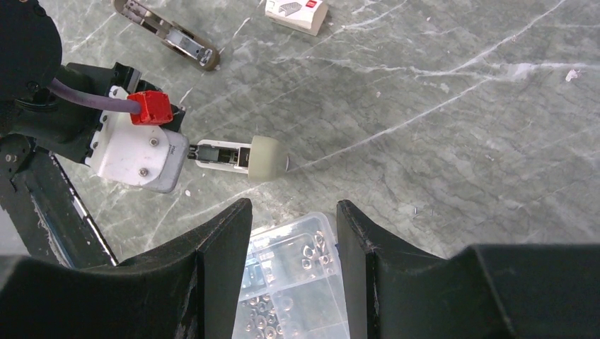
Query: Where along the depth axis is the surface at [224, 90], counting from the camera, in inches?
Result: 13.0 inches or so.
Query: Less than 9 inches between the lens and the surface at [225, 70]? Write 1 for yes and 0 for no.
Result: 0
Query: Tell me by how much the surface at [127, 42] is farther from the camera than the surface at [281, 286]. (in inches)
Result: That's about 3.5 inches.
